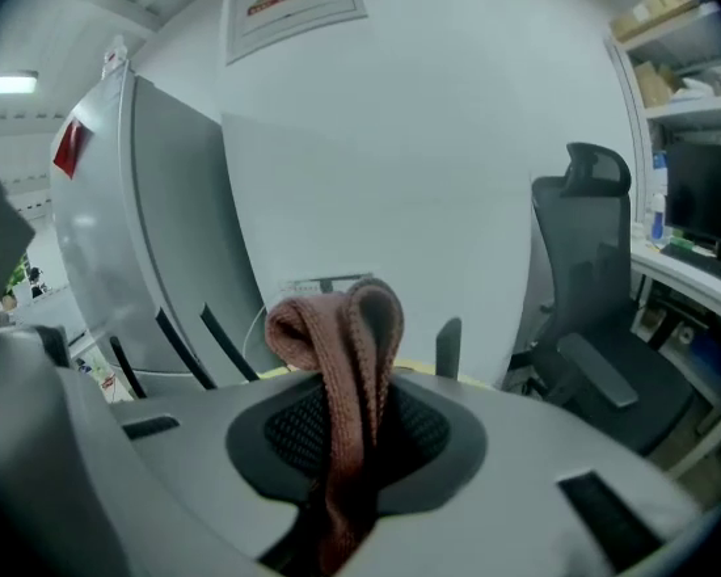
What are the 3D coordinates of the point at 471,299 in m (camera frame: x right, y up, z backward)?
(0.346, -0.040, -0.573)

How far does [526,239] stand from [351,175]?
1.785 feet

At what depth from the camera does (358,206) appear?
49.6cm

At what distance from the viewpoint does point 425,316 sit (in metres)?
0.61

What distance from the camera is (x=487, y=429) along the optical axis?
4.5cm

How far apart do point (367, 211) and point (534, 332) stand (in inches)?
42.48

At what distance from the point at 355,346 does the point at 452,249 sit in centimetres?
52.1

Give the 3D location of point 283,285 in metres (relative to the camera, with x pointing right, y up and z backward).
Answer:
(-0.250, 0.008, -0.620)

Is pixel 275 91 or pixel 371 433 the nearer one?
pixel 371 433

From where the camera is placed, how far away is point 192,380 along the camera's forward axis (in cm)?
41.9

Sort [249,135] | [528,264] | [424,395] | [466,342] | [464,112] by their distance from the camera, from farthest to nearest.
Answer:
[466,342], [528,264], [249,135], [464,112], [424,395]

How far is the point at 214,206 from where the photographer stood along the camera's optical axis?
0.59 m

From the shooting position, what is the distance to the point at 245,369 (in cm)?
18.6

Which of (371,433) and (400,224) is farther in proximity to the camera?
(400,224)

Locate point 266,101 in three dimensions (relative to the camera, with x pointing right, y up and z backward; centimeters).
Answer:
(-27.3, 52.8, -38.6)

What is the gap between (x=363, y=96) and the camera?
0.37m

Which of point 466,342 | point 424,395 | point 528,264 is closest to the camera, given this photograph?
point 424,395

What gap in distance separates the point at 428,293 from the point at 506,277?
0.846 feet

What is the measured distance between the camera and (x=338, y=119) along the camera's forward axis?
0.40 m

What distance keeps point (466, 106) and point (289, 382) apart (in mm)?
649

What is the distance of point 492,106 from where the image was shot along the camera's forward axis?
0.34 meters

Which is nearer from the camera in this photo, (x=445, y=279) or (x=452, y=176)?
(x=452, y=176)

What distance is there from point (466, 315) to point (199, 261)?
0.87 m
